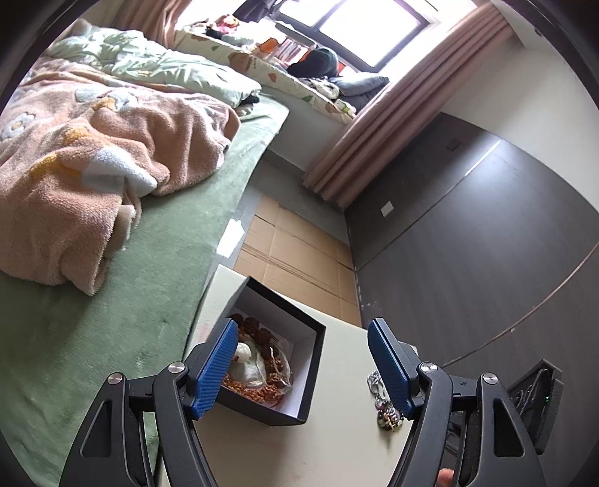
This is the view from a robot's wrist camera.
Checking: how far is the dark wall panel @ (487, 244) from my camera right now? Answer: 67.1 cm
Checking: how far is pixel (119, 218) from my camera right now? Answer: 16.9 cm
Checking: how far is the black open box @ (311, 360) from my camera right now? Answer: 21.9 cm
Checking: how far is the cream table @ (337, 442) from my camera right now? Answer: 21.4 cm
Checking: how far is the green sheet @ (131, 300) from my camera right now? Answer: 18.2 cm
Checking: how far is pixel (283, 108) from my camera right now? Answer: 115.3 cm
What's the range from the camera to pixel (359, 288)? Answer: 125.3 cm
